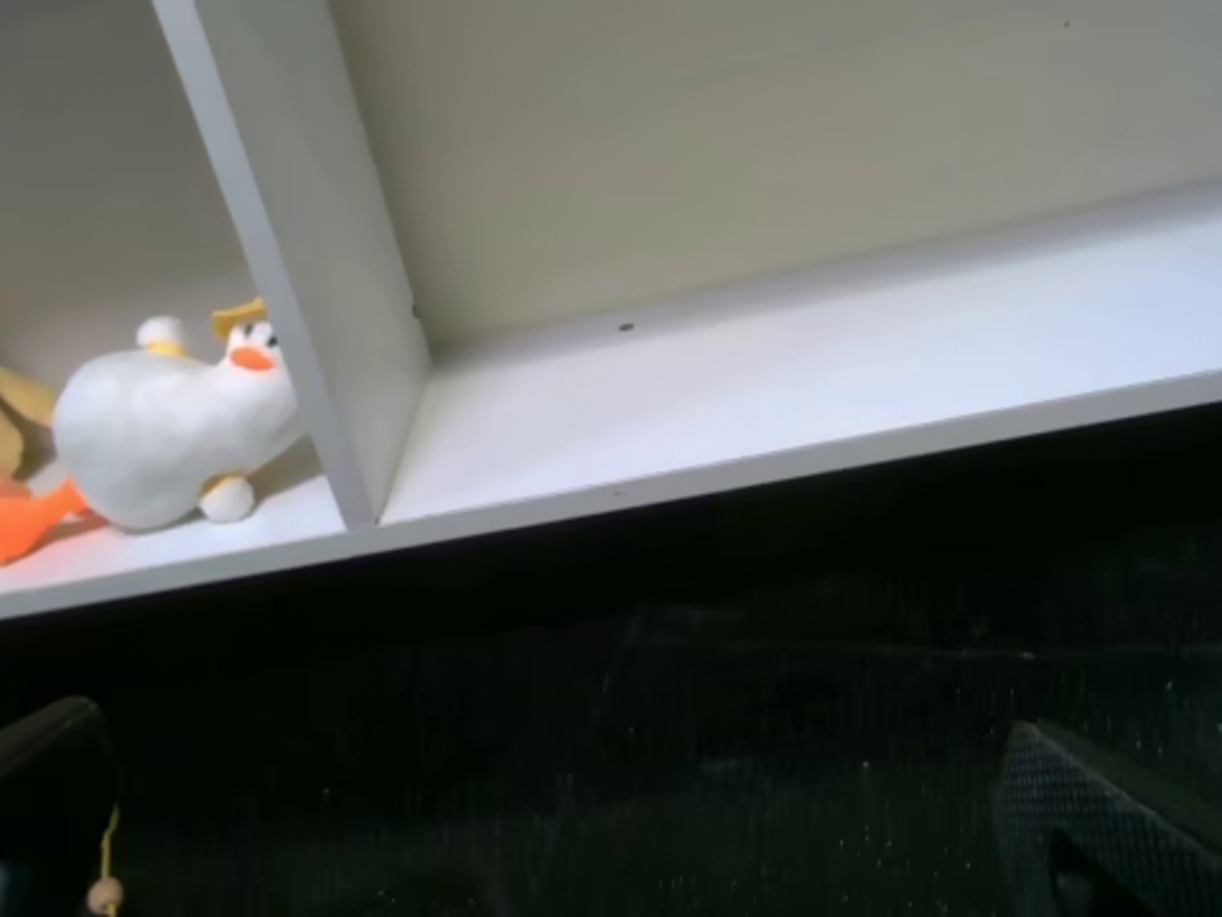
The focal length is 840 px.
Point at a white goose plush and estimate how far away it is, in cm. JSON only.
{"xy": [171, 424], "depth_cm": 33.3}
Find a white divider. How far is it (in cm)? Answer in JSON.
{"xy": [255, 47], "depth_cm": 28.0}
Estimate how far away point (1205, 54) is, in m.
0.434
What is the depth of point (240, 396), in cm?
33.3
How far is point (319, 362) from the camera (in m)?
0.290
